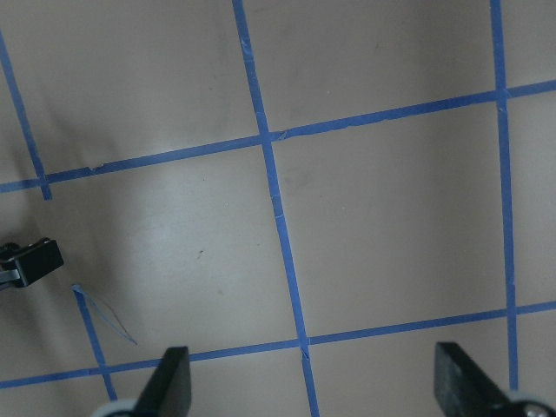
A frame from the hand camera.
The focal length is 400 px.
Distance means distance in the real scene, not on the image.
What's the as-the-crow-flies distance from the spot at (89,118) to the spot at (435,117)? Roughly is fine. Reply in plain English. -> The distance is about 355 mm.
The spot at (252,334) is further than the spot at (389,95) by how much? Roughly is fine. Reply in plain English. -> 72 mm behind.
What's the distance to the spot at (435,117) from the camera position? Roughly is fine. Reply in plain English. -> Maybe 409 mm.
